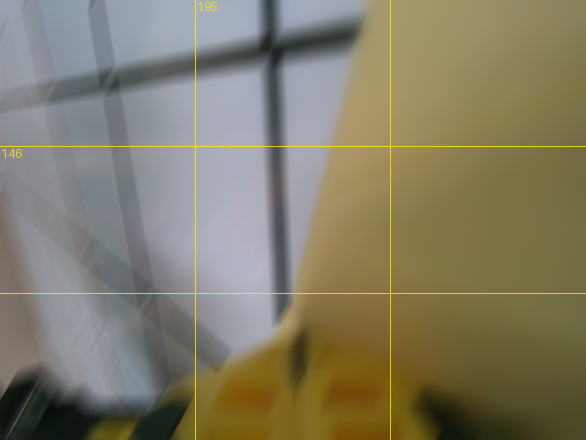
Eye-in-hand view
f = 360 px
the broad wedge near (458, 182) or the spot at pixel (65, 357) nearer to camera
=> The broad wedge near (458, 182).
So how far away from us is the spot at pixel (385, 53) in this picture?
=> 0.060m.
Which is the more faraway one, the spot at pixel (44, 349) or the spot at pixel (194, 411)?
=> The spot at pixel (44, 349).
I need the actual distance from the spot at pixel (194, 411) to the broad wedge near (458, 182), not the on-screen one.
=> 0.057m.
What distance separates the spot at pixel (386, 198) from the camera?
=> 0.067m.
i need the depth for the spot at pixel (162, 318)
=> 0.168m.
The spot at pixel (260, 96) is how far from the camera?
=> 0.085m.
